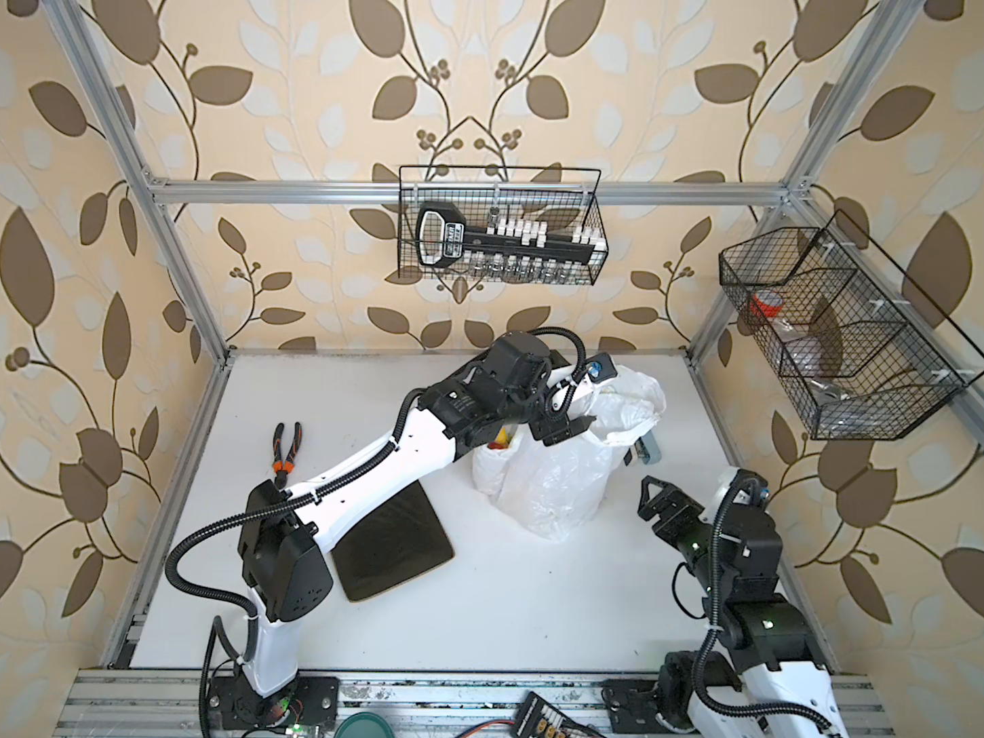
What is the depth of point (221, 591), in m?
0.51
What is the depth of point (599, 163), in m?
0.91
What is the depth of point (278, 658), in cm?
60.3
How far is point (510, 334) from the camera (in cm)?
57.0
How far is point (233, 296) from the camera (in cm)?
114.2
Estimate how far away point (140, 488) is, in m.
0.96
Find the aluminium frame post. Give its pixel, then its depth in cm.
(87, 54), 76.8 cm
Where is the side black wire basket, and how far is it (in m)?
(859, 356), 0.748 m
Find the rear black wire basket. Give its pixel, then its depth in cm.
(548, 237), 83.0 cm
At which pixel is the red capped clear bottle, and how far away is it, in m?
(767, 302), 0.894 m
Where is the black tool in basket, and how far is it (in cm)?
(443, 240), 86.7 cm
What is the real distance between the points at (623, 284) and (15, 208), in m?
1.08
